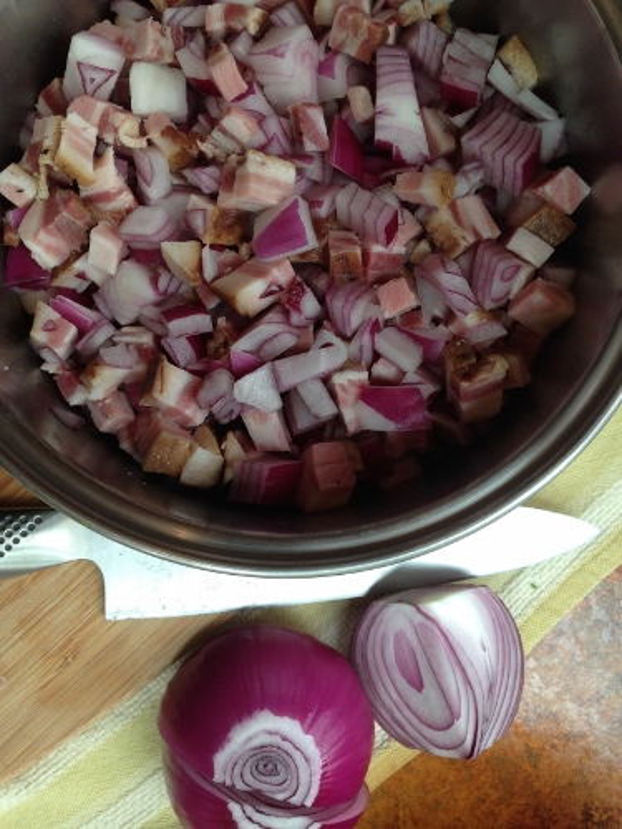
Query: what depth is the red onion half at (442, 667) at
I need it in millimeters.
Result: around 472mm
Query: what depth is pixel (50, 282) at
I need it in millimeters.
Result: around 439mm
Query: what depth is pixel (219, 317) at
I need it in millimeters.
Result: around 440mm
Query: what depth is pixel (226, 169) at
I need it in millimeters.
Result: around 433mm
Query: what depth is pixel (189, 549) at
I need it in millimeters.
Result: around 395mm
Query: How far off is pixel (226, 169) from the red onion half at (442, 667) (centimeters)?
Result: around 20.2cm
